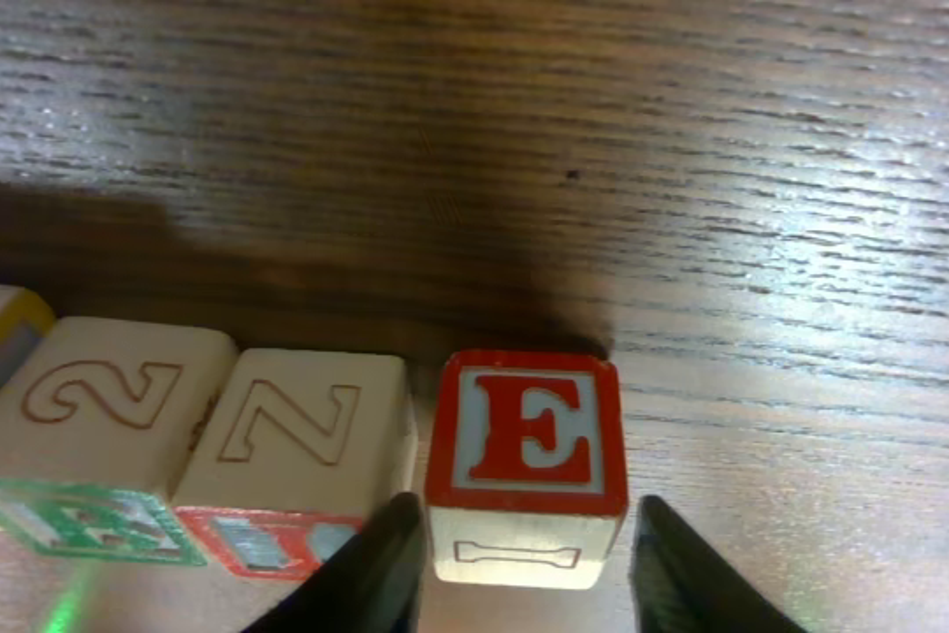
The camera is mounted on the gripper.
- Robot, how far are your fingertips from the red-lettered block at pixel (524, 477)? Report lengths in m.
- Approx. 0.015 meters
